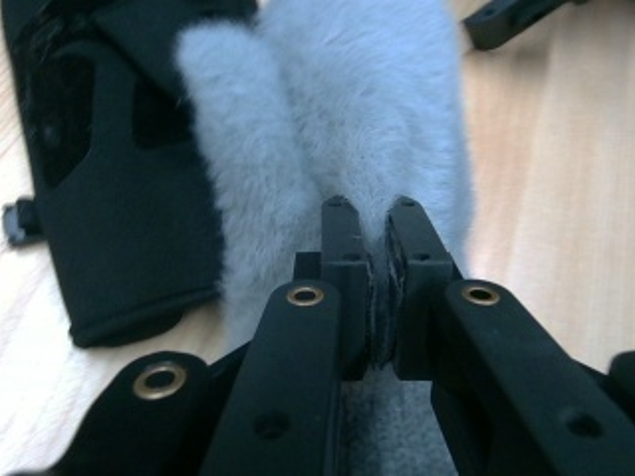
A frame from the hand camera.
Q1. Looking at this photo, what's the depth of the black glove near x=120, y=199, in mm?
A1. 132 mm

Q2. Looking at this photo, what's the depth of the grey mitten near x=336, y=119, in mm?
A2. 140 mm

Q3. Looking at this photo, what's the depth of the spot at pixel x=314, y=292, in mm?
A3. 78 mm

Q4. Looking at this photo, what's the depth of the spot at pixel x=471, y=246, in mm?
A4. 156 mm

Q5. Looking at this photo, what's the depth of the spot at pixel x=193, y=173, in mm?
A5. 135 mm

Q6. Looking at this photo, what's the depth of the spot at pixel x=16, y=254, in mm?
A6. 133 mm

